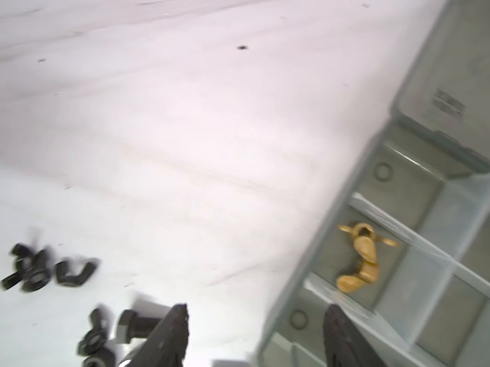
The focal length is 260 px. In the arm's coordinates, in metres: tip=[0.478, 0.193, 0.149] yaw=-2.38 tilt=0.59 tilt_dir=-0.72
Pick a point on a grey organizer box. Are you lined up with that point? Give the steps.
Grey organizer box: pixel (489, 178)
Spot straight below the gripper: (265, 258)
Error right in the image ≈ 0.151 m
Error up in the image ≈ 0.059 m
Image right, in the arm's axes = (cos(yaw), sin(yaw)) = (cos(-2.38), sin(-2.38)) = (-0.724, -0.690)
Image up, in the arm's axes = (-sin(yaw), cos(yaw)) = (0.690, -0.724)
Move = error right × image right + error up × image up = 0.151 × (-0.724, -0.690) + 0.059 × (0.690, -0.724) = (-0.069, -0.147) m
Target = tip + move = (0.478, 0.193) + (-0.069, -0.147) = (0.409, 0.046) m
Length of the move = √((-0.069)² + (-0.147)²) = 0.162 m
Lined up (within 0.02 m)? 0.162 ≥ 0.02, so no
